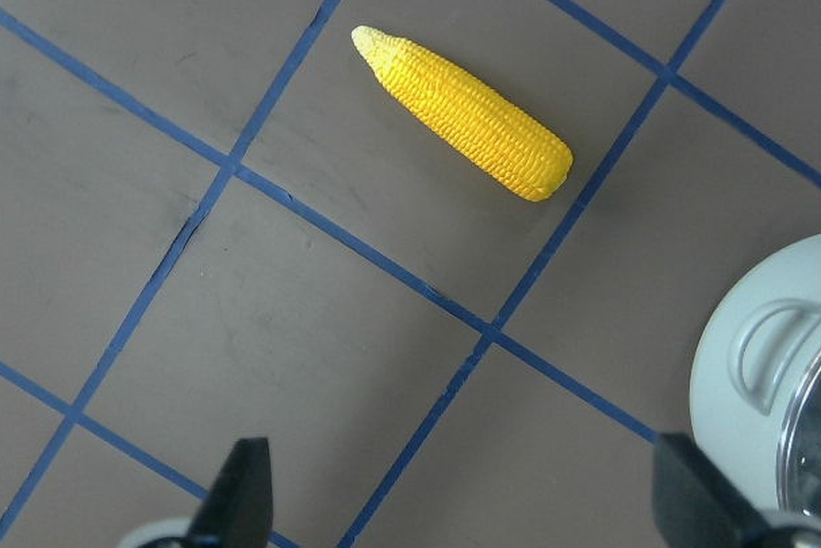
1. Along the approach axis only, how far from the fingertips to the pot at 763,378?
Something like 21.4 cm.
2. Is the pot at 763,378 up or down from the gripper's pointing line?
In the tool frame, pointing straight at the pot at 763,378 requires the gripper to move down.
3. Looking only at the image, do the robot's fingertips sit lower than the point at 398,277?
Yes.
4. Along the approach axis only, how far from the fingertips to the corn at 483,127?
Something like 28.1 cm.
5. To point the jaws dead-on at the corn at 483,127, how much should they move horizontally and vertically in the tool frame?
It's 3.9 cm right and 9.6 cm up in the gripper's frame.
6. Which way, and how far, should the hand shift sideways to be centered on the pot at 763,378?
From here, 20.4 cm right.
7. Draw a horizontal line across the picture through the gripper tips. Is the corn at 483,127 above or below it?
In the picture, the corn at 483,127 is above the gripper tips.
